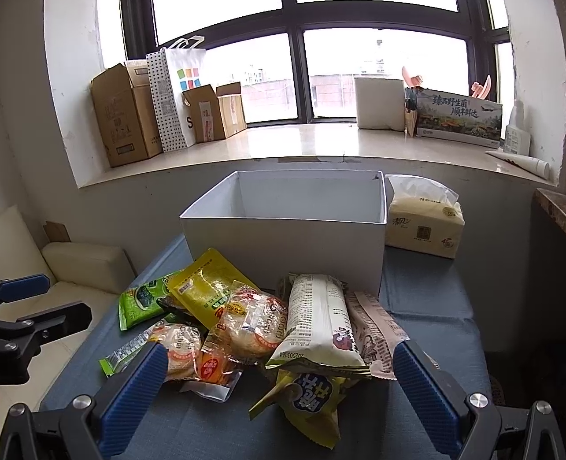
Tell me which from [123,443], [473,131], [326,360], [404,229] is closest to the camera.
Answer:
[123,443]

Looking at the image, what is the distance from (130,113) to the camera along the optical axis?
0.790 m

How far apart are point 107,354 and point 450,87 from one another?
131.1cm

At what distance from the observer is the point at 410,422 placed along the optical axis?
0.195 meters

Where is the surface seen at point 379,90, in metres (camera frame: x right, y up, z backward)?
(0.306, 0.456, -0.750)

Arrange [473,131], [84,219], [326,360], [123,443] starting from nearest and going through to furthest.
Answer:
[123,443]
[326,360]
[473,131]
[84,219]

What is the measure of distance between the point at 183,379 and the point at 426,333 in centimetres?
29.7

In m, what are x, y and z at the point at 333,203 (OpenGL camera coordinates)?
(0.096, 0.052, -0.515)

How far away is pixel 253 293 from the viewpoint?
0.308 meters

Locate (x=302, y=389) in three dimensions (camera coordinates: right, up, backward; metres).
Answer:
(0.017, -0.133, -0.199)

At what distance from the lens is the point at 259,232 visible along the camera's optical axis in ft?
1.148

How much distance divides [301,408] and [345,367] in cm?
6.3

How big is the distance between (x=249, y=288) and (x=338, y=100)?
37.28 inches

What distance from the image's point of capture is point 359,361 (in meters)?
0.180

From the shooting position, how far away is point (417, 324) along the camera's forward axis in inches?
11.90

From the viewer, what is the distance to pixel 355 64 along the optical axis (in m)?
0.902

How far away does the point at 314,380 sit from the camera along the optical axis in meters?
0.199

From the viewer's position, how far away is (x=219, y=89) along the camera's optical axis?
103.4 cm

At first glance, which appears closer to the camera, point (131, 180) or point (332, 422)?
point (332, 422)

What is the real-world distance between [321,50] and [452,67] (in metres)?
0.529

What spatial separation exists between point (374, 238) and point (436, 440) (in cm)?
26.3

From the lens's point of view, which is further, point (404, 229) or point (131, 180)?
point (131, 180)

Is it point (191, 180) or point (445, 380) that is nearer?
point (445, 380)
